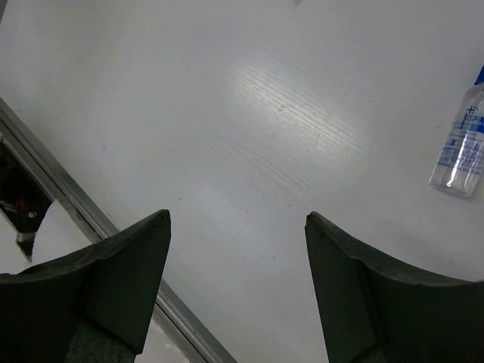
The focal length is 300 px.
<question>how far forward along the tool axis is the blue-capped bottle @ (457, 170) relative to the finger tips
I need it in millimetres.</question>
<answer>81 millimetres.</answer>
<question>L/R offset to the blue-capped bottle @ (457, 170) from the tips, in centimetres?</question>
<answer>17.7 centimetres right.</answer>
